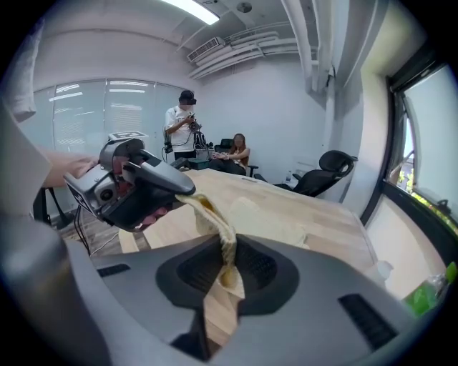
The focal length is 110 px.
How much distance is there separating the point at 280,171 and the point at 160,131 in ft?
9.178

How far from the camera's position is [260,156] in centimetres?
203.1

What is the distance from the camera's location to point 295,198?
20.01 inches

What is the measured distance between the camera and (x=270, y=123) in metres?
1.760

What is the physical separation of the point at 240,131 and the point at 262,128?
18.69 inches

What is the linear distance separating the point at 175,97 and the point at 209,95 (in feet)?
2.901

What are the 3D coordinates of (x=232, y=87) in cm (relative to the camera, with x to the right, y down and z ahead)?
(10.3, -211.4, 197.9)

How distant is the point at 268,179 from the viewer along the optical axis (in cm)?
205.6

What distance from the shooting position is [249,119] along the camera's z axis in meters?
1.963

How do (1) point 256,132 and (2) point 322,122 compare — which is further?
(1) point 256,132

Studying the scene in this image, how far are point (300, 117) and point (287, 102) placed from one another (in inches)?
14.01

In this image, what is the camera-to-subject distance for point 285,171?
181.6cm

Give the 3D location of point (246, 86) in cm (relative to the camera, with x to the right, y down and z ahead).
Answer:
(38.0, -200.3, 179.7)

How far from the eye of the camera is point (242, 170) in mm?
1533

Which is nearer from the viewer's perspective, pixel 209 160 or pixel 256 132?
pixel 209 160

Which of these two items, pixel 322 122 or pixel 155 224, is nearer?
pixel 155 224

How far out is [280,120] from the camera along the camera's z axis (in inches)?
64.44
